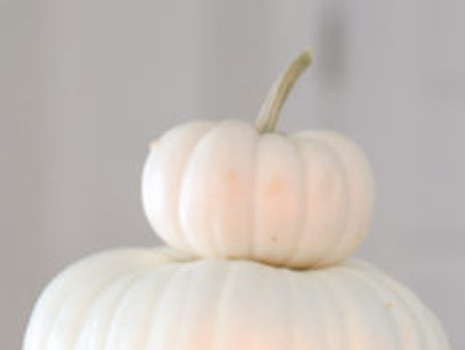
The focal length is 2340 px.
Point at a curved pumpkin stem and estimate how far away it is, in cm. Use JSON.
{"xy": [281, 92], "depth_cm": 125.4}
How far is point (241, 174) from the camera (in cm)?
123.4
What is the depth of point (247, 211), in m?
1.241
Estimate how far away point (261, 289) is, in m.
1.228
